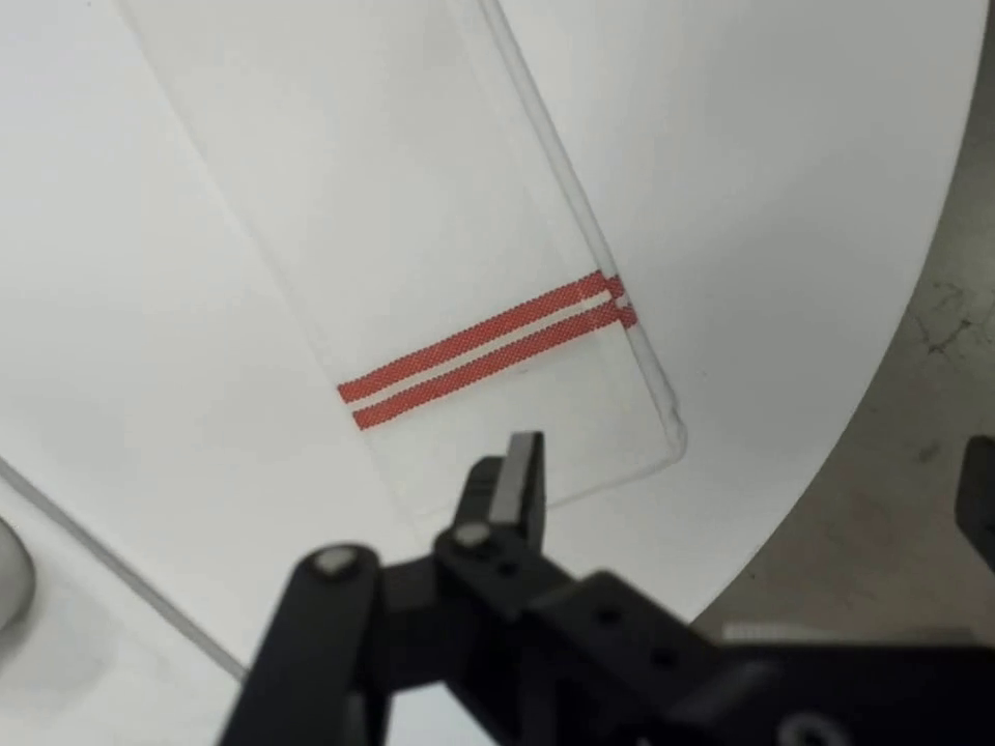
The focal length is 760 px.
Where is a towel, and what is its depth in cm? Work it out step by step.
Pixel: (358, 175)
Edge pixels: (285, 290), (558, 146)
Size in the image = sqrt((558 - 285)**2 + (290 - 146)**2) = 309 px
Physical size ~ 13.8 cm
Distance from the camera = focal length * physical size / size in the image = 760 * 13.8 / 309 = 33.9 cm
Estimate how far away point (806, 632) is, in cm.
133.6
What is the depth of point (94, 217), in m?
0.333
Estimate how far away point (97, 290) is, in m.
0.343
